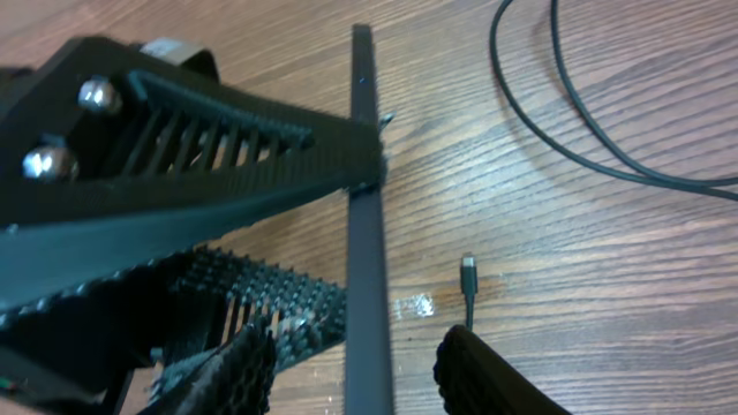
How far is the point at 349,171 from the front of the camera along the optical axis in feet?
0.27

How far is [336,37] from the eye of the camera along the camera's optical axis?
13.28 inches

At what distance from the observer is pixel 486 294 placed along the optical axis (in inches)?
11.06

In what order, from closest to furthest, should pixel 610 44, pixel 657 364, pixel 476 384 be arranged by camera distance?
pixel 476 384, pixel 657 364, pixel 610 44

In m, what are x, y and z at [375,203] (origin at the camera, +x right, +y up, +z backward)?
(0.002, 0.001, -0.084)

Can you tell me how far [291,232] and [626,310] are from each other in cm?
26.1

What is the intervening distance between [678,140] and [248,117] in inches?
11.74

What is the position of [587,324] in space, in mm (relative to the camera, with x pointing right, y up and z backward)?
(156, -83, -261)

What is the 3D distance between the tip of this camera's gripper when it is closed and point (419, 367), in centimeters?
21.8

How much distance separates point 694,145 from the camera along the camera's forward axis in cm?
25.4

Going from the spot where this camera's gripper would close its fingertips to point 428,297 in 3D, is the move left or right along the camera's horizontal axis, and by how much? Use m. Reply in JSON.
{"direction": "right", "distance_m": 0.049}

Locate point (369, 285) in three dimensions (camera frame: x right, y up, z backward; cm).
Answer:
(0.1, -1.5, -7.2)

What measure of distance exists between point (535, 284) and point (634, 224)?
0.08 metres

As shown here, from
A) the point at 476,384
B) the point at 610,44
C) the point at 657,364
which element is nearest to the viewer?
the point at 476,384

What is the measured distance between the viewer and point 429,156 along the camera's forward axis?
0.30 metres

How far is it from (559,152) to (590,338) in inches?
5.29

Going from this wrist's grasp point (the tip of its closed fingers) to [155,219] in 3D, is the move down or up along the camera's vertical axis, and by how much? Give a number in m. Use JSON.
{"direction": "up", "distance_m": 0.032}

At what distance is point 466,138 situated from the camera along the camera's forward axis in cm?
29.6

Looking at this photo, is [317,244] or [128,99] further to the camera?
[317,244]

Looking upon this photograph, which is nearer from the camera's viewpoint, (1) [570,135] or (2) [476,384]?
(2) [476,384]

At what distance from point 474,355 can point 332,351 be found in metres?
0.26

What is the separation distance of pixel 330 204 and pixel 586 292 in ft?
0.67

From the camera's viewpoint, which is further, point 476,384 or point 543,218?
point 543,218

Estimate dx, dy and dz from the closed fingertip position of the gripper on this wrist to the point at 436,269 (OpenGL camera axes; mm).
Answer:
(55, -15, -198)

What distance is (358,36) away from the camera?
0.433 ft

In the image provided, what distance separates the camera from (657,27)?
0.27 metres

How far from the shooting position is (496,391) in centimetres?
6.4
